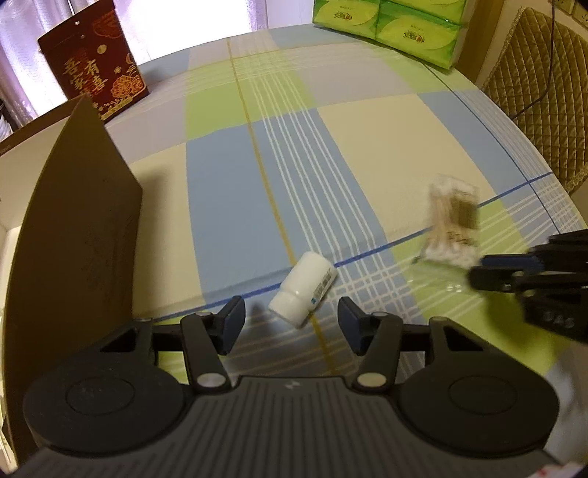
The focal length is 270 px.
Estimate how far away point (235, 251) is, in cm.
20.5
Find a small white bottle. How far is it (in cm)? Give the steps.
Pixel: (303, 290)
Endpoints: (282, 319), (324, 257)
Size in pixels = √((324 - 282)² + (319 - 257)²) = 75 px
Physical size ≈ 4.7 cm
Distance = focal length · physical size / size in pixels = 270 · 4.7 / 75 = 16.9 cm
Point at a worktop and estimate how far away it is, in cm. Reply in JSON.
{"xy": [367, 146], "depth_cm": 25.5}
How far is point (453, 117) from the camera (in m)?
0.284
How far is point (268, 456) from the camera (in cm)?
3.8
